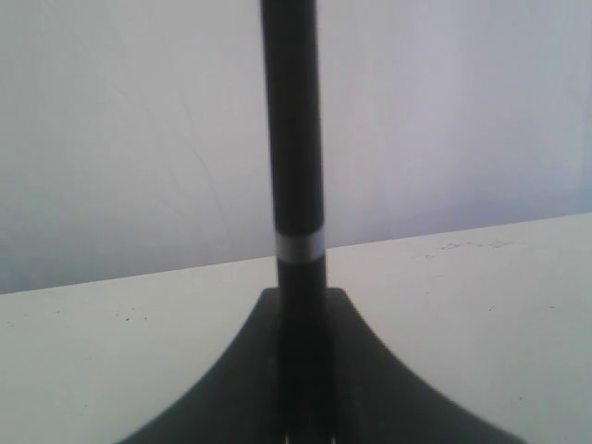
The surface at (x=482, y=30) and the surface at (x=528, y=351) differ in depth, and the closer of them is the surface at (x=528, y=351).
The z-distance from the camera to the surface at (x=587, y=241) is 478 mm.
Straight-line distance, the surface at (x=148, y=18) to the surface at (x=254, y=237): 293 mm.
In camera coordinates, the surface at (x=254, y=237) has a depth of 617 mm.
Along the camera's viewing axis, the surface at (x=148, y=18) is 487 mm out.
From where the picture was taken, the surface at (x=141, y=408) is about 381 mm away.
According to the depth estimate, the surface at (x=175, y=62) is 509 mm from the camera.
